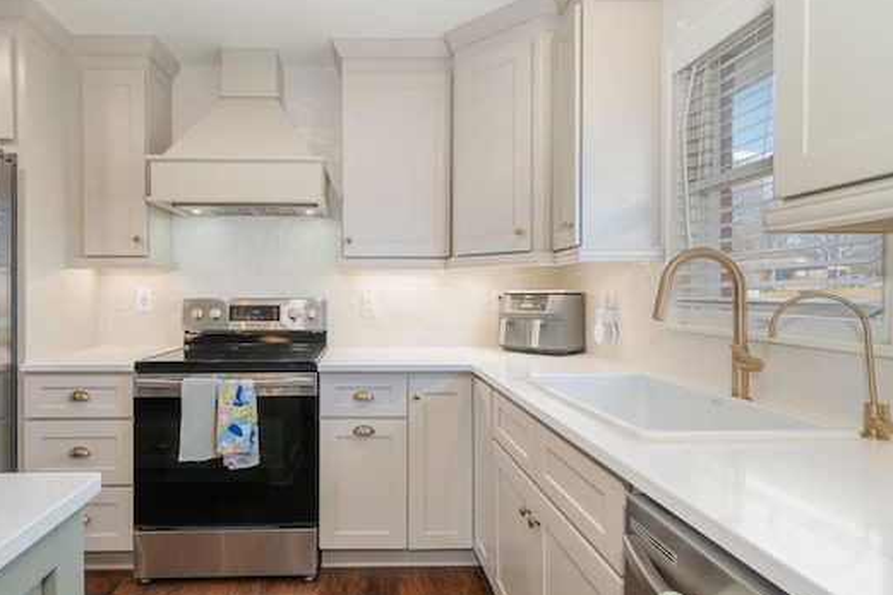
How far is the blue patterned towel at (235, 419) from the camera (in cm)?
204.5
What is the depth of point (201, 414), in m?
2.051
